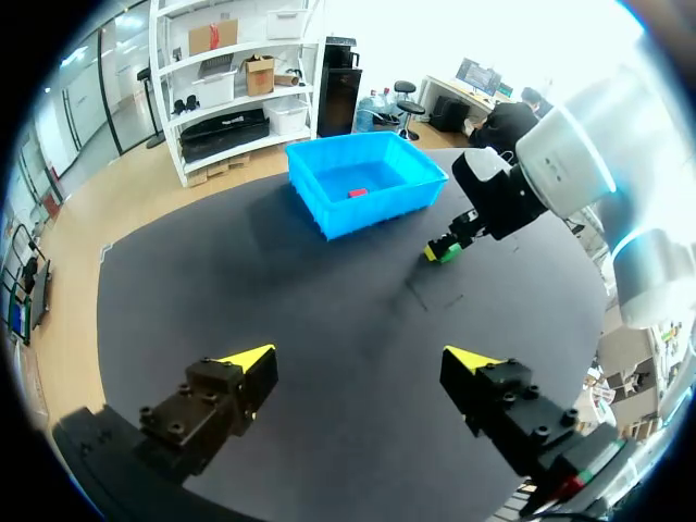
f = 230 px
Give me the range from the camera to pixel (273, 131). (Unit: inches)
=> 59.7in
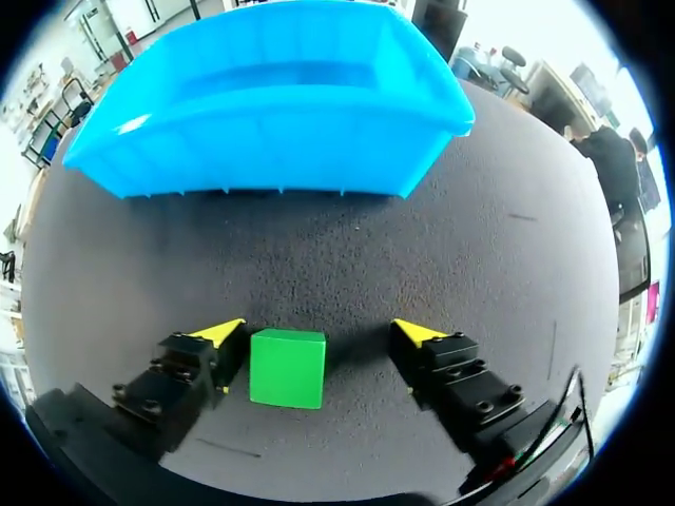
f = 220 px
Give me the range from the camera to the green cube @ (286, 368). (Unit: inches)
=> 3.0in
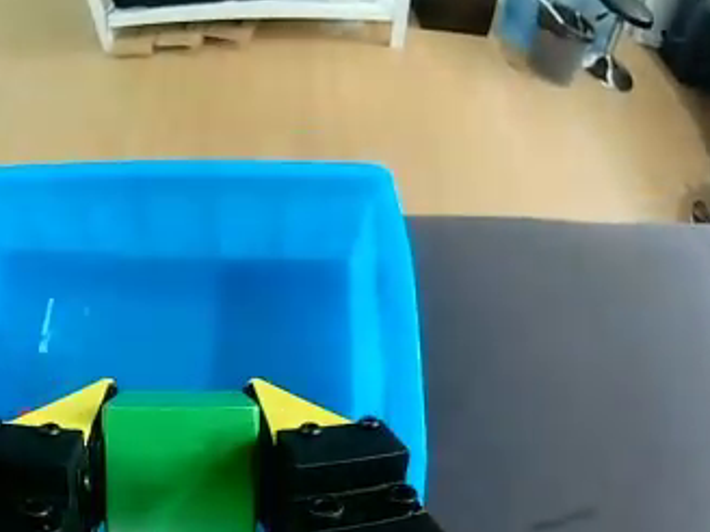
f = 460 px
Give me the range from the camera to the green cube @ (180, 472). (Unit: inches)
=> 3.3in
